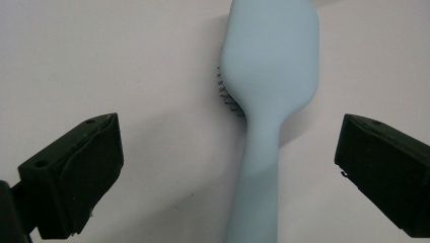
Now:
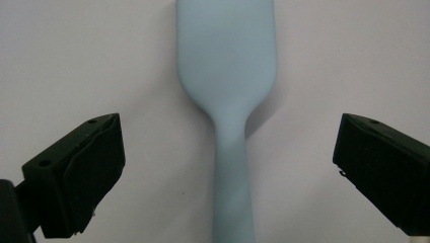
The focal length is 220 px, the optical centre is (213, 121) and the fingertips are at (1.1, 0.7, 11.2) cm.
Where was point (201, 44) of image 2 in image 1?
[249, 41]
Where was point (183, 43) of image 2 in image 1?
[231, 38]
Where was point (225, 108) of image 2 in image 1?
[264, 106]
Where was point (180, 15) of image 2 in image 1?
[233, 14]
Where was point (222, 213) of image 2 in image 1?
[241, 214]
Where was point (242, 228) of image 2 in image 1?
out of view
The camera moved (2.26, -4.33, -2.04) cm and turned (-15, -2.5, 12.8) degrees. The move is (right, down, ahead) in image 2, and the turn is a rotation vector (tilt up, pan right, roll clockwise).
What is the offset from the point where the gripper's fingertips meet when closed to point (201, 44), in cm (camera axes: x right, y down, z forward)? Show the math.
In image 1: (249, 41)
Lens distortion: small
With the camera's turn undone = (249, 41) rotated by (15, 2.5, -12.8) degrees = (236, -42)
Parallax in y = -42 - 44 = -86 px
Pixels from centre = -42 - 121 = -163 px
Depth = (focal length × move down - pixels from centre × move ahead) / parallax = (220 × (-4.33) - (-163) × (-2.04)) / (-86) = (-952.6 - 332.52) / (-86) = -1285.12 / (-86) = 14.9 cm
Right of the camera = (x - centre x) × depth / focal length = (201 - 213) × 14.9 / 220 = -0.8 cm
Down from the camera = (y - centre y) × depth / focal length = (44 - 121) × 14.9 / 220 = -5.2 cm
From the fingertips = (right, down, depth) - fingertips = (-0.8, -5.2, 14.9) - (1.1, 0.7, 11.2) = (-1.9, -5.9, 3.7) cm
Between the fingers? no
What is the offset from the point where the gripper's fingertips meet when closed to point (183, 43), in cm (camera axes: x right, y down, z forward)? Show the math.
In image 1: (231, 38)
Lens distortion: small
With the camera's turn undone = (231, 38) rotated by (15, 2.5, -12.8) degrees = (215, -40)
Parallax in y = -40 - 43 = -83 px
Pixels from centre = -40 - 121 = -161 px
Depth = (focal length × move down - pixels from centre × move ahead) / parallax = (220 × (-4.33) - (-161) × (-2.04)) / (-83) = (-952.6 - 328.44) / (-83) = -1281.04 / (-83) = 15.4 cm
Right of the camera = (x - centre x) × depth / focal length = (183 - 213) × 15.4 / 220 = -2.1 cm
Down from the camera = (y - centre y) × depth / focal length = (43 - 121) × 15.4 / 220 = -5.5 cm
From the fingertips = (right, down, depth) - fingertips = (-2.1, -5.5, 15.4) - (1.1, 0.7, 11.2) = (-3.2, -6.2, 4.2) cm
Between the fingers? no
